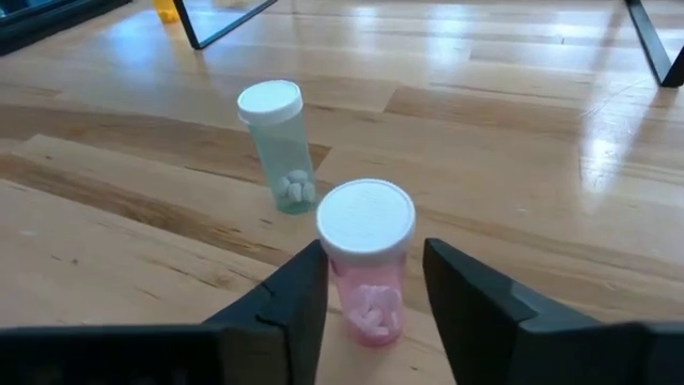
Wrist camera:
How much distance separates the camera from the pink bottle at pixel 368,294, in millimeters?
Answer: approximately 100 millimeters
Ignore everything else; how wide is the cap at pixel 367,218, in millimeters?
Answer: approximately 25 millimeters
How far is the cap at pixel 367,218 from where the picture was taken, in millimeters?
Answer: approximately 89 millimeters
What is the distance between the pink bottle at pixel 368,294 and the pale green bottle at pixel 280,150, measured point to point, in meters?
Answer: approximately 0.078 meters
